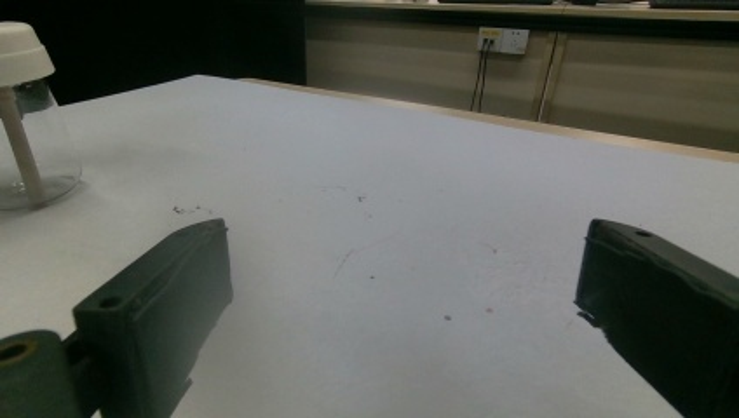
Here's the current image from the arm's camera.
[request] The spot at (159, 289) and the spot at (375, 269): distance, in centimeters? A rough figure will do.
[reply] 16 cm.
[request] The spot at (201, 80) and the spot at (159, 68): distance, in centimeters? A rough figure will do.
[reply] 51 cm.
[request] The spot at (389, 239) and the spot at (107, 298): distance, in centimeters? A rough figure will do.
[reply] 19 cm.
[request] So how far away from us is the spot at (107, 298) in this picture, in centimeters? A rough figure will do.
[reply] 6 cm.
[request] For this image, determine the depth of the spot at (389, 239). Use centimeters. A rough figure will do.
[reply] 24 cm.
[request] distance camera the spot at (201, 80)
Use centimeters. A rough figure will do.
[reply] 61 cm.
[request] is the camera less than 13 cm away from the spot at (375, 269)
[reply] No.
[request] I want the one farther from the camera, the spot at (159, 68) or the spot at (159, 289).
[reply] The spot at (159, 68).
